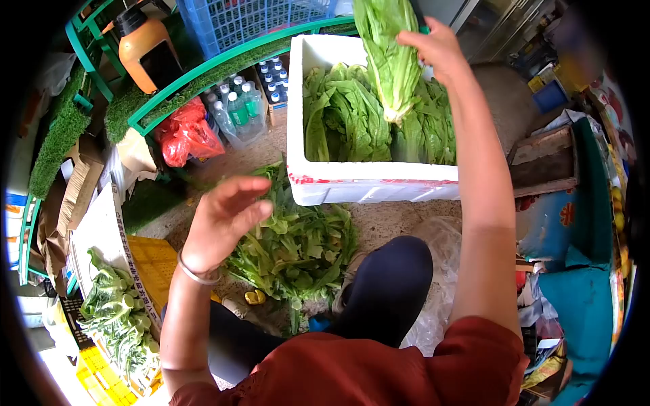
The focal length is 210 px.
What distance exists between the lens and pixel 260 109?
70.5 cm

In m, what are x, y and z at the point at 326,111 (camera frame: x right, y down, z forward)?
(0.001, -0.243, 0.461)

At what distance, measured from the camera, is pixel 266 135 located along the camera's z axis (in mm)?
815

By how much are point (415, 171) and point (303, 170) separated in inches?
7.94

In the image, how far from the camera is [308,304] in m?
0.72

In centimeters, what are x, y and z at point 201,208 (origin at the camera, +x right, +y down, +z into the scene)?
(-13.6, -0.4, 19.8)

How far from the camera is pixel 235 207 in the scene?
10.04 inches

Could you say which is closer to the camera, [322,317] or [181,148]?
[181,148]

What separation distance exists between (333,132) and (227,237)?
0.37 meters

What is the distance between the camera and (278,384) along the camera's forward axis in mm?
196

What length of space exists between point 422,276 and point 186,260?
0.39m

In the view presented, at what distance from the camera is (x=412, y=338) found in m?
0.66

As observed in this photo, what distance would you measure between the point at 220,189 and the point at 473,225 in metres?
0.32

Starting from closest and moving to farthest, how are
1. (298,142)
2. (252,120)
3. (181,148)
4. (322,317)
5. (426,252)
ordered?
(298,142) → (426,252) → (181,148) → (322,317) → (252,120)

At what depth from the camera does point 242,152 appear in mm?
792

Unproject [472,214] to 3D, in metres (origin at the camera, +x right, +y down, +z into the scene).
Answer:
(0.197, 0.003, 0.230)

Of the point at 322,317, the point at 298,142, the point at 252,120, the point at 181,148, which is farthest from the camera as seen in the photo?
the point at 252,120

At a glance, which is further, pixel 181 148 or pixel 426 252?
pixel 181 148

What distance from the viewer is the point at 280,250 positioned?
0.63 metres

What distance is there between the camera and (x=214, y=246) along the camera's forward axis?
0.19m

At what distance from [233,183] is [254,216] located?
0.05 metres

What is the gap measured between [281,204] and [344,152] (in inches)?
12.29
